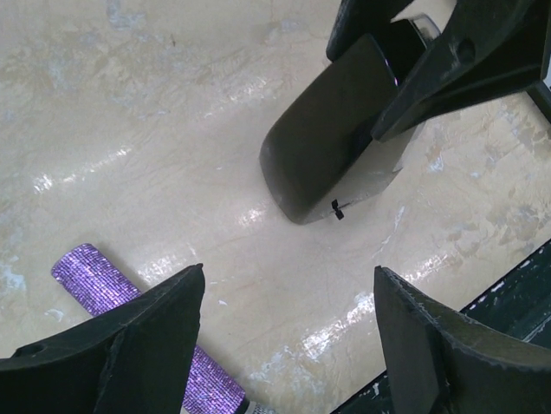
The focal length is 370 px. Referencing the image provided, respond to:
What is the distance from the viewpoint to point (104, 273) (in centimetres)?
30.9

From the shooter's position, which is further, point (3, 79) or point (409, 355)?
point (3, 79)

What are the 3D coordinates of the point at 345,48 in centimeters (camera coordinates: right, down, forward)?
(3.8, -8.5, 19.7)

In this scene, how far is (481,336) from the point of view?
0.245 ft

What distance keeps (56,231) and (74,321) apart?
0.079 m

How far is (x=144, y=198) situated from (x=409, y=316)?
0.299 metres

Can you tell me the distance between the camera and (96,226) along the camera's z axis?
341 millimetres

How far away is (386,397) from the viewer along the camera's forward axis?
1.143 ft

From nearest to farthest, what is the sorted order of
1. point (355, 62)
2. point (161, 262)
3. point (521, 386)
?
point (521, 386) < point (355, 62) < point (161, 262)

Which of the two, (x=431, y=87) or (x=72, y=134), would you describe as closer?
(x=431, y=87)

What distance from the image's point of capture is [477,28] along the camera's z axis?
0.113m

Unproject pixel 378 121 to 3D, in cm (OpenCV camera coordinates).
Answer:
(5.3, -4.4, 18.9)

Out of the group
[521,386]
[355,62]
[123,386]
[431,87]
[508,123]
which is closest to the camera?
[521,386]

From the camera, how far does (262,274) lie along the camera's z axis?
13.88 inches

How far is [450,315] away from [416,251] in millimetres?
300

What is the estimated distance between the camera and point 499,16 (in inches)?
4.07

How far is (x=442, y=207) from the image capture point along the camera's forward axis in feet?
1.250

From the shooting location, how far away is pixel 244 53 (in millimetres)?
375

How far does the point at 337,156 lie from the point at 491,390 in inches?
7.50

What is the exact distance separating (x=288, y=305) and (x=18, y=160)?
0.270 m

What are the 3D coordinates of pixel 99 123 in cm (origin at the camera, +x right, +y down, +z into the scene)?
(-15.9, -7.5, 35.2)

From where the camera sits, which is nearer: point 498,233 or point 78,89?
point 78,89

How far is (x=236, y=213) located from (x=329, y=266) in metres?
0.103
